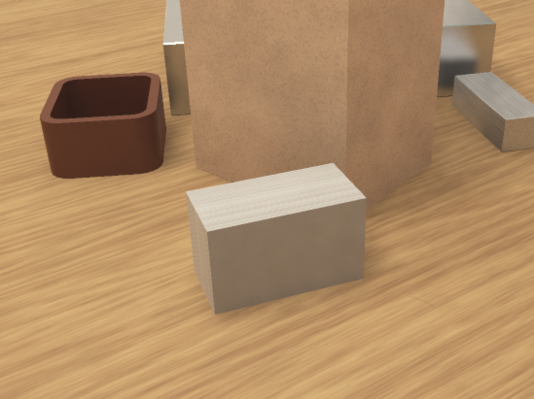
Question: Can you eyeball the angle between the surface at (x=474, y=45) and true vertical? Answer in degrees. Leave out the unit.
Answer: 0

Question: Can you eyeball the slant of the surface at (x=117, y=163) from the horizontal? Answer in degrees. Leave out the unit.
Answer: 90

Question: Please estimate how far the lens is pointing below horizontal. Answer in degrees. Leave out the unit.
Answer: 30

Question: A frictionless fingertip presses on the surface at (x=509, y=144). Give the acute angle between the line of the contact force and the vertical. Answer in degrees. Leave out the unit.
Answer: 90

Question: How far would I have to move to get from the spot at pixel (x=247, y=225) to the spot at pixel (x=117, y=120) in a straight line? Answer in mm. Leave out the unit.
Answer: 162

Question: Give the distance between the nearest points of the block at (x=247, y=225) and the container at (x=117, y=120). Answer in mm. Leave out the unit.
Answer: 116

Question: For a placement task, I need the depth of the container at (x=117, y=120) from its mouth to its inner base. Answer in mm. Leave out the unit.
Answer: 32

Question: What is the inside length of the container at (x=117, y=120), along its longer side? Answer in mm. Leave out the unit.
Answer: 69

